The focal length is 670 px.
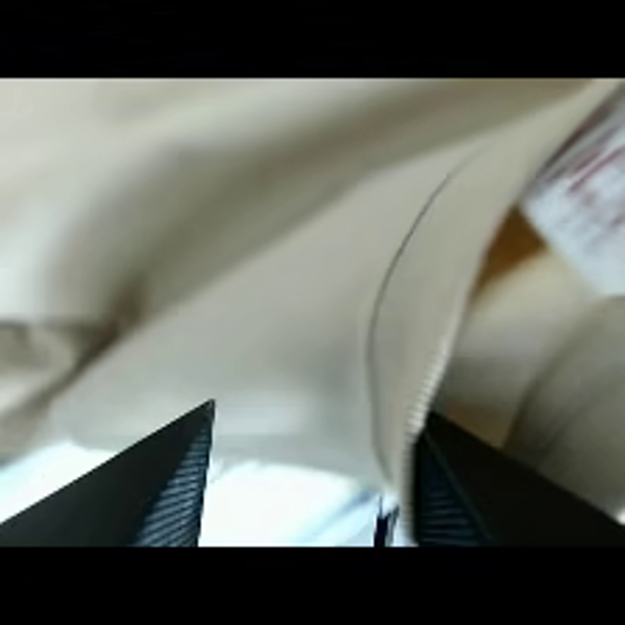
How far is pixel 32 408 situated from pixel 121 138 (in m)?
0.124

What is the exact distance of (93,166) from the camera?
27.1 centimetres

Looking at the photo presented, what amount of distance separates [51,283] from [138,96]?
85mm

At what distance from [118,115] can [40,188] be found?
4.2cm

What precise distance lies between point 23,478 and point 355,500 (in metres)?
0.315

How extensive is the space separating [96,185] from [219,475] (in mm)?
223

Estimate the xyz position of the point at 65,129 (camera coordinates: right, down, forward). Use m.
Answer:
(-0.087, -0.075, 0.259)

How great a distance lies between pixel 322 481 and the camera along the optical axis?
1.721ft

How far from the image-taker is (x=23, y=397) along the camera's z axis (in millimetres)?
291

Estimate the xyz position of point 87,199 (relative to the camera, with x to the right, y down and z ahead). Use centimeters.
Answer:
(-8.4, -5.1, 27.6)

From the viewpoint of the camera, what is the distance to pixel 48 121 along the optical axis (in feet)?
0.831

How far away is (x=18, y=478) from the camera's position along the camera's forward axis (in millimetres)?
326

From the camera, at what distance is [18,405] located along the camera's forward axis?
292 mm

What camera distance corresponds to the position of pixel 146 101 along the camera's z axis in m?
0.269

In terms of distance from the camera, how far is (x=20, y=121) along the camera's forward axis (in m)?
0.247

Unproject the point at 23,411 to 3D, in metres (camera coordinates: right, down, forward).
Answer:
(-0.118, 0.039, 0.295)

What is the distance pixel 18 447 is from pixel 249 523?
21.5 centimetres

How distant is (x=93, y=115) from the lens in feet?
0.860
